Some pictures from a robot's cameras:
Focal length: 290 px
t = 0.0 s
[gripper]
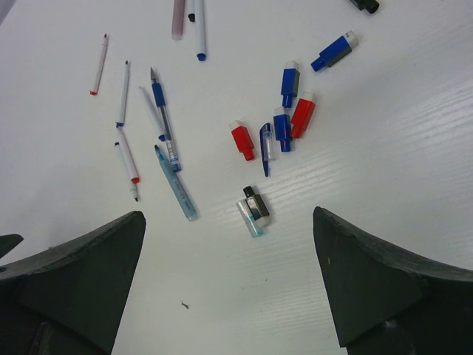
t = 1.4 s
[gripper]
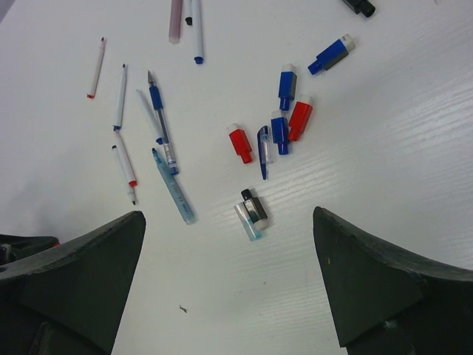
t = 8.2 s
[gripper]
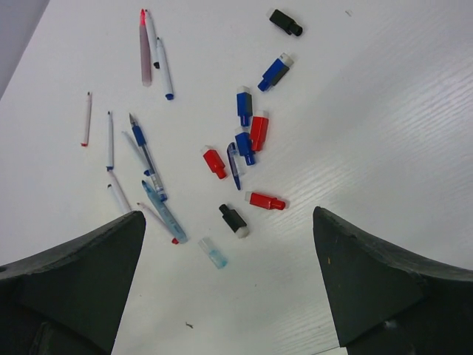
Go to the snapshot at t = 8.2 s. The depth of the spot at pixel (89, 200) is 47 cm.
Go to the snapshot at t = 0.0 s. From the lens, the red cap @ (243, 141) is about 28 cm away.
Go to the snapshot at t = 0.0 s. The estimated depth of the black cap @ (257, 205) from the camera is 28 cm.
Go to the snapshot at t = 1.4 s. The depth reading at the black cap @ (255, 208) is 28 cm.
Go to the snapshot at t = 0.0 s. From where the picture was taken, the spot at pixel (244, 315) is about 30 cm away.
